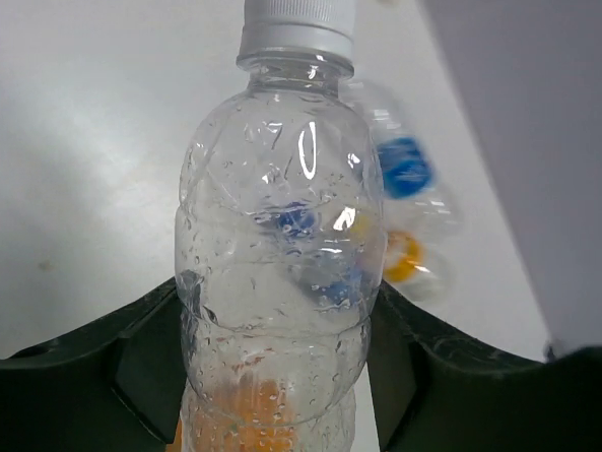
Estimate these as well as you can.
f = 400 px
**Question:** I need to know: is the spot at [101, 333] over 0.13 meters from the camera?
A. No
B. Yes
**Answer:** A

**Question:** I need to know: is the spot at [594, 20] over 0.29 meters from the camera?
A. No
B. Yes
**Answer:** B

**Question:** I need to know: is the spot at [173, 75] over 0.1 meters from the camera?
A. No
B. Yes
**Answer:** B

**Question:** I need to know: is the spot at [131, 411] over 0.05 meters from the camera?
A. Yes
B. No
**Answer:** A

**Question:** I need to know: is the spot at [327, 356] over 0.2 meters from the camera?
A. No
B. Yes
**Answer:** A

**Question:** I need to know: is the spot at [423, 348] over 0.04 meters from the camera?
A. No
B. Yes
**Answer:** B

